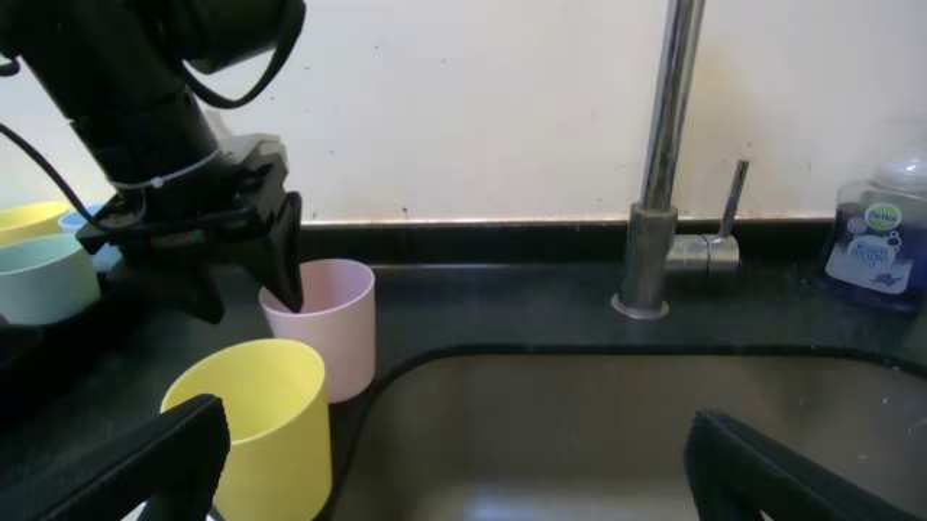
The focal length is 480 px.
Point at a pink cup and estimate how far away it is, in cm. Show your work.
Pixel: (330, 345)
Edge pixels: (271, 331), (374, 331)
Size in the image = 374 − 271 = 103 px
Real size ≈ 6.6 cm
Depth = focal length × real size ÷ size in the image = 480 × 6.6 ÷ 103 = 30.8 cm
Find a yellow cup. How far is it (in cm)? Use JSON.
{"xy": [254, 420], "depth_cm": 26.4}
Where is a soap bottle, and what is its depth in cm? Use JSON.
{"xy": [875, 232], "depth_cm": 39.5}
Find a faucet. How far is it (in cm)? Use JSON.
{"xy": [659, 174], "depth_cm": 36.4}
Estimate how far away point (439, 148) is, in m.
0.466
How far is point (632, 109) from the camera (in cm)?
44.0
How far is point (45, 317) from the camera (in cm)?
37.1
